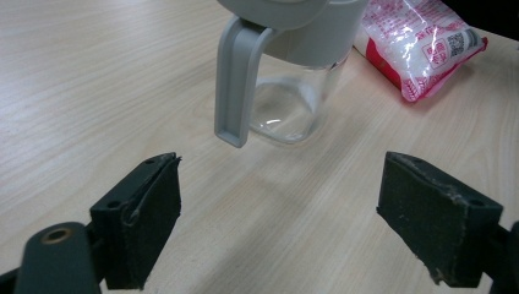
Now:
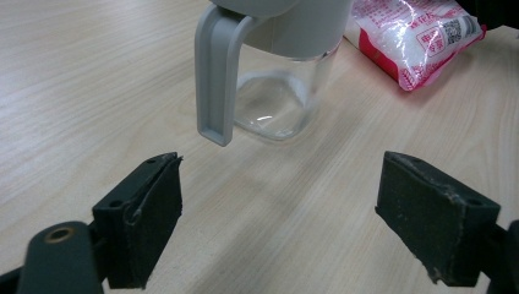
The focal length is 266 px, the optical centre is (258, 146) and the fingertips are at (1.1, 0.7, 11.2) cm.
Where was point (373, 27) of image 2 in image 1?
[381, 37]
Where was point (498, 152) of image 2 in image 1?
[499, 159]
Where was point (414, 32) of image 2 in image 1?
[420, 43]
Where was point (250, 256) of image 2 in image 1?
[263, 252]
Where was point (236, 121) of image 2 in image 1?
[250, 125]
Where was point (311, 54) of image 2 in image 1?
[323, 63]
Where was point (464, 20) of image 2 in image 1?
[467, 33]
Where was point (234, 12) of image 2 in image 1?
[256, 24]
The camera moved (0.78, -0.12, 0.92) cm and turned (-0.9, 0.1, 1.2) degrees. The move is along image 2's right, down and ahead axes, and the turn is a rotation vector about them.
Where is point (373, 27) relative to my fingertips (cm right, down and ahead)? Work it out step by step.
Same point in image 1: (381, 37)
Lens distortion: small
Corrected for the turn = (381, 37) rotated by (0.9, -0.1, -1.2) degrees = (379, 30)
Parallax in x = 379 − 373 = 6 px, too small to triangulate
Depth by eye ≈ 26.4 cm
Right of the camera ≈ 11.6 cm
Down from the camera ≈ -11.9 cm
From the fingertips = (right, down, depth) − fingertips = (11.6, -11.9, 26.4) − (1.1, 0.7, 11.2) = (10.5, -12.6, 15.2) cm
If I closed now, would that point be between the fingertips? no
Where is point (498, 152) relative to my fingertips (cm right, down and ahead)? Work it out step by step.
Same point in image 1: (499, 159)
Lens distortion: small
Corrected for the turn = (499, 159) rotated by (0.9, -0.1, -1.2) degrees = (498, 150)
Parallax in y = 150 − 152 = -2 px, too small to triangulate
Depth by eye ≈ 20.6 cm
Right of the camera ≈ 18.9 cm
Down from the camera ≈ 0.5 cm
From the fingertips = (right, down, depth) − fingertips = (18.9, 0.5, 20.6) − (1.1, 0.7, 11.2) = (17.8, -0.2, 9.4) cm
If I closed now, would that point be between the fingertips? no
